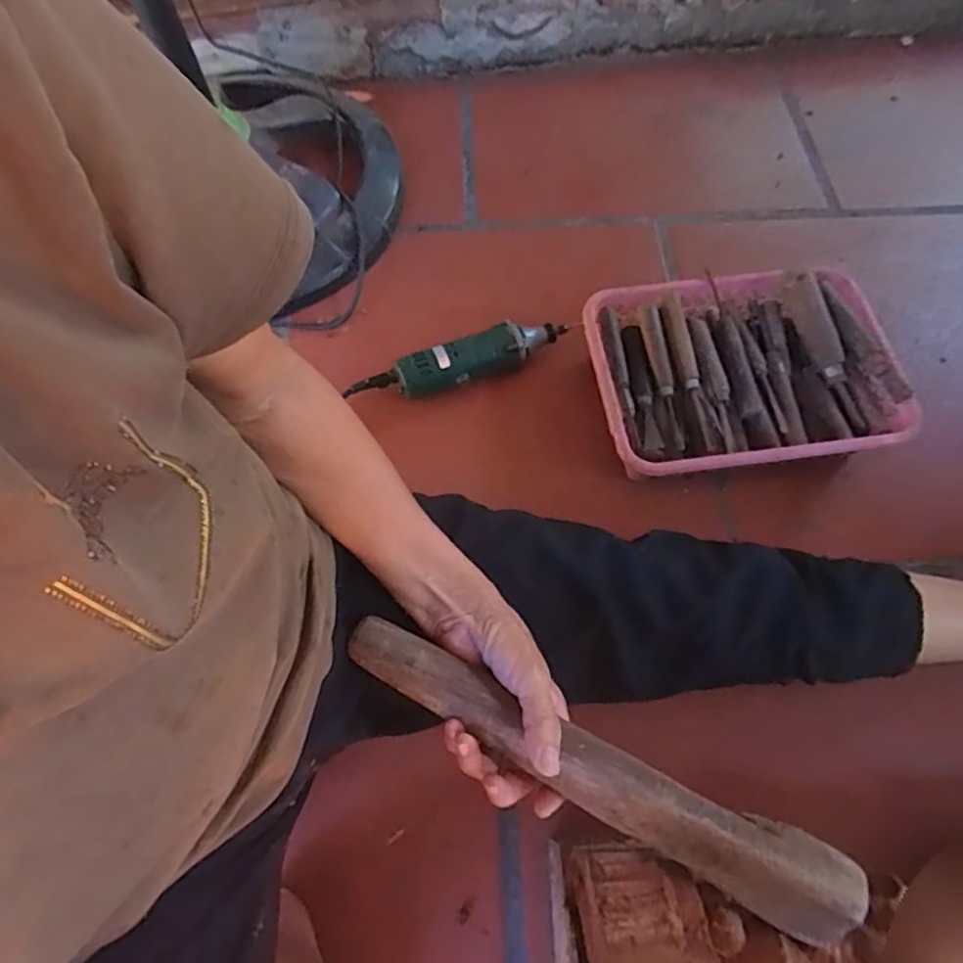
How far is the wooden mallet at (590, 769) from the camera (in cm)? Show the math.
Edges: (350, 637), (863, 920)
Actual size: about 36.8 cm
Size in the image = sqrt((863 - 350)^2 + (920 - 637)^2) = 586 px
Focal length: about 610 px
Distance from the camera = focal length * actual size / size in the image = 610 * 36.8 / 586 = 38.3 cm
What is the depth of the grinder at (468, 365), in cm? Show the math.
Edges: (348, 397), (564, 325)
Actual size: about 26.9 cm
Size in the image = sqrt((564 - 348)^2 + (397 - 325)^2) = 228 px
Distance from the camera = focal length * actual size / size in the image = 610 * 26.9 / 228 = 72.0 cm
